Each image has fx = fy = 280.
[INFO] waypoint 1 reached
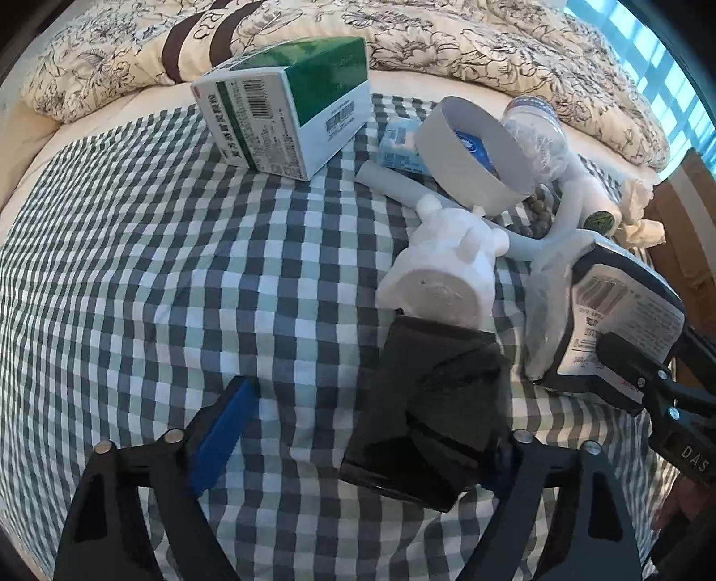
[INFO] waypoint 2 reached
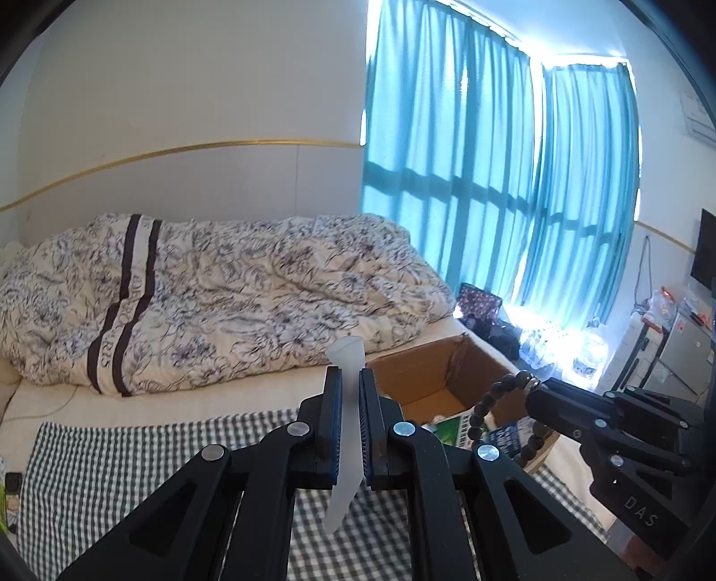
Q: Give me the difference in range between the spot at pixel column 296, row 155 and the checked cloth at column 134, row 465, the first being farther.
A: About 0.776 m
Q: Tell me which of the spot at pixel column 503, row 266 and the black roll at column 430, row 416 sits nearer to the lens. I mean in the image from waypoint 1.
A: The black roll at column 430, row 416
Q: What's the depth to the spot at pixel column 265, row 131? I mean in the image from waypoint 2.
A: About 1.001 m
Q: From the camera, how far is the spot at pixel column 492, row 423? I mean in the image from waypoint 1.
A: About 0.077 m
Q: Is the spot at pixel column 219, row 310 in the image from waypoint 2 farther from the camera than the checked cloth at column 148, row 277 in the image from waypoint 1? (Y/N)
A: Y
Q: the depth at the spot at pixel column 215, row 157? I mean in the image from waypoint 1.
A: About 0.165 m
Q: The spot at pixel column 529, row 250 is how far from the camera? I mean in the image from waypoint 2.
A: About 1.919 m
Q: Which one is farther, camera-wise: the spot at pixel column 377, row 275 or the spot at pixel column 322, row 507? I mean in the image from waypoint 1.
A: The spot at pixel column 377, row 275
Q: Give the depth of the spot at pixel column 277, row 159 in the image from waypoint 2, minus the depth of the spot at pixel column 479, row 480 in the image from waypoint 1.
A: 1.007 m
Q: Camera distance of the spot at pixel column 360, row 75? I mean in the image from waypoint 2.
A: About 0.991 m
